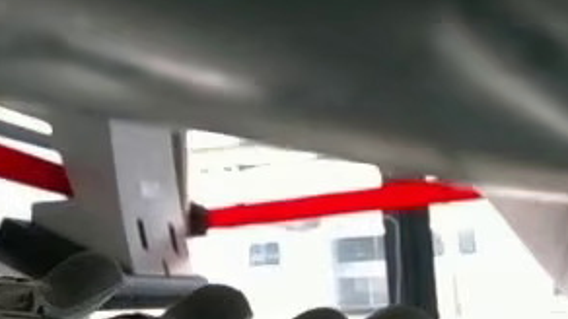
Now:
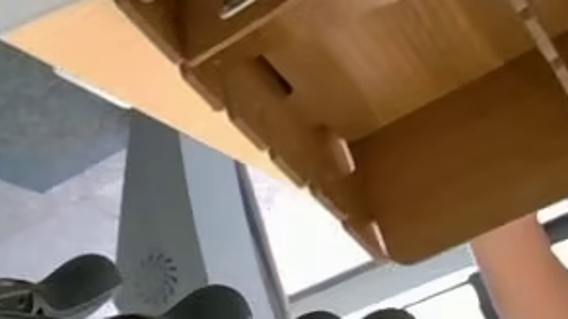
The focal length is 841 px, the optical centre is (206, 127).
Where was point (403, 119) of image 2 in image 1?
out of view
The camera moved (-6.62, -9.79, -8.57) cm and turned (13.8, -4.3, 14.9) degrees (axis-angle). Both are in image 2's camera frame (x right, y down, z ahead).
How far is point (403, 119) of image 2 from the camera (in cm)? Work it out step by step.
In image 1: out of view, so can't triangulate
Depth by eye ≈ 36.1 cm
